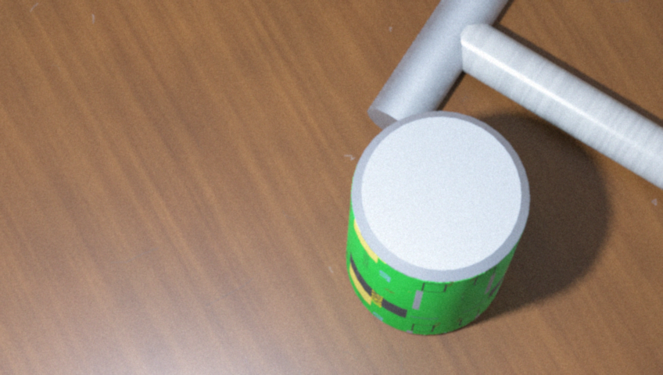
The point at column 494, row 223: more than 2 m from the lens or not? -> No.
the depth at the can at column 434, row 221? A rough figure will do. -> Around 0.79 m.
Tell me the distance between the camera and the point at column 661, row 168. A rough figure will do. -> Around 0.89 m.
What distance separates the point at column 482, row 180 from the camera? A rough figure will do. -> Around 0.80 m.
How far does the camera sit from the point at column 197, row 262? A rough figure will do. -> Around 0.90 m.
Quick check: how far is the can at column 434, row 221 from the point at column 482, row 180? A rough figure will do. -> Around 0.03 m.
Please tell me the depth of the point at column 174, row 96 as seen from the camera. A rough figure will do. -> Around 0.92 m.
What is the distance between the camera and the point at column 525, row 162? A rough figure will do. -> Around 0.92 m.
